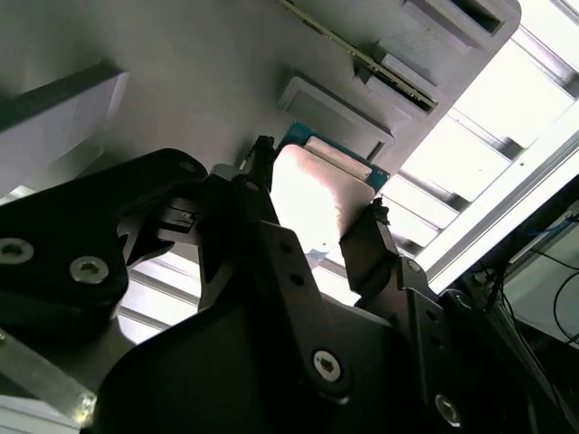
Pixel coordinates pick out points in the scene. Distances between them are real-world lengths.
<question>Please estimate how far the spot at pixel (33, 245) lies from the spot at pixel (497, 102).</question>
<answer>Approximately 7.9 inches.</answer>
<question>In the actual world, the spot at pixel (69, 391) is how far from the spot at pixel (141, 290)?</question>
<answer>Approximately 8.5 inches.</answer>
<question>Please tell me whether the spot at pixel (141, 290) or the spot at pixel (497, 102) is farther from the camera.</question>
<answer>The spot at pixel (141, 290).</answer>
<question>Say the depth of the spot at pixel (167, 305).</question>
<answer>Approximately 10.4 inches.</answer>
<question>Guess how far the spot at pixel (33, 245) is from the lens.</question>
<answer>Approximately 2.5 inches.</answer>
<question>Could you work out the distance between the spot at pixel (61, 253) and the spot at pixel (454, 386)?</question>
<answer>Approximately 3.2 inches.</answer>
